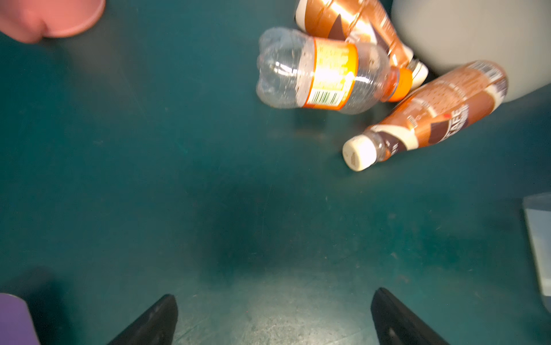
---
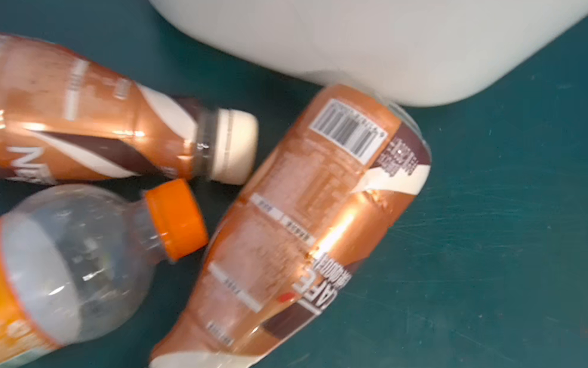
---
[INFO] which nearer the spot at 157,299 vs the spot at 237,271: spot at 237,271
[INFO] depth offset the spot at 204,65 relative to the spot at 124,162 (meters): 0.054
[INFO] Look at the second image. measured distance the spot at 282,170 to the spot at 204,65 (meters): 0.092
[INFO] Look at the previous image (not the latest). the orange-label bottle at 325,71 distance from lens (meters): 0.167
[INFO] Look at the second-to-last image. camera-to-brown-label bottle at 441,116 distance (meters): 0.182
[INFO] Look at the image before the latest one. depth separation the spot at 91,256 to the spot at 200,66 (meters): 0.052
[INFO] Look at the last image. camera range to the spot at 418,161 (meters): 0.161
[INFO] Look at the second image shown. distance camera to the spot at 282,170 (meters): 0.159
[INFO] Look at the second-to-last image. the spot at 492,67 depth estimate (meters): 0.188
